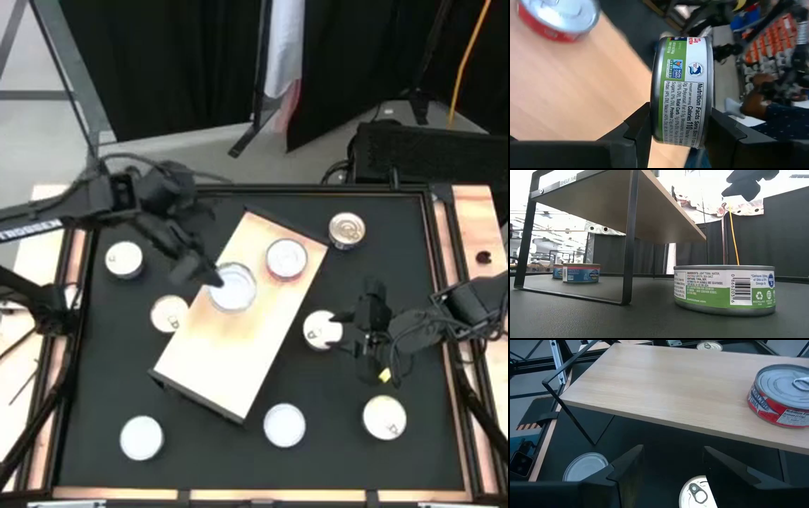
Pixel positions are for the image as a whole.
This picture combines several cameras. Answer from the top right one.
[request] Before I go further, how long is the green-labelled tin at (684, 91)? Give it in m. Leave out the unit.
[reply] 0.068
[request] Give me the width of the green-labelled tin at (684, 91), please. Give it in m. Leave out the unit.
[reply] 0.033
